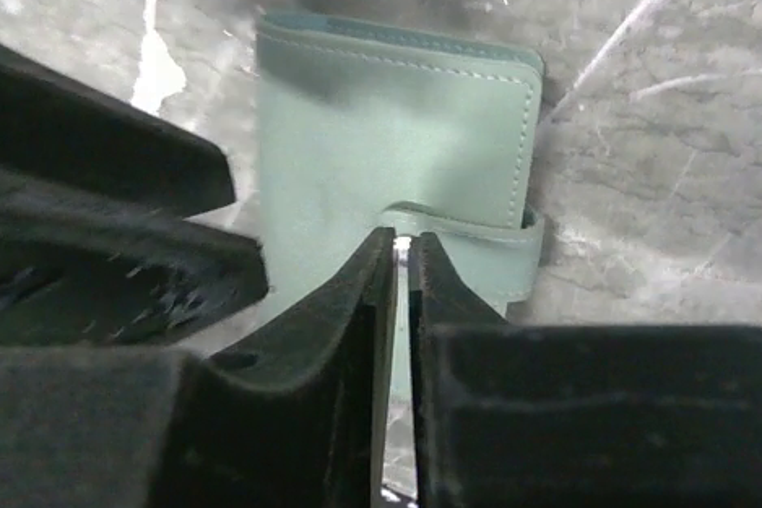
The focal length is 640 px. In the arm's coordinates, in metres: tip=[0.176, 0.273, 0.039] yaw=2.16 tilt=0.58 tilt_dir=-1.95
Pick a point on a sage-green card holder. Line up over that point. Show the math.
Sage-green card holder: at (395, 129)
Where the gripper would land: (434, 212)
Offset right in the picture ~ -0.010 m
Offset up in the picture ~ 0.021 m
Picture right, in the arm's axes = (cos(yaw), sin(yaw)) = (cos(2.16), sin(2.16)) = (-0.556, 0.831)
Picture up, in the arm's axes = (-sin(yaw), cos(yaw)) = (-0.831, -0.556)
Move = offset right * picture right + offset up * picture up = -0.010 * (-0.556, 0.831) + 0.021 * (-0.831, -0.556) = (-0.012, -0.020) m
Target = tip + move = (0.176, 0.273) + (-0.012, -0.020) = (0.164, 0.253) m
Length of the move = sqrt((-0.012)**2 + (-0.020)**2) = 0.023 m
Already lined up (within 0.02 m)? 0.023 >= 0.02, so no
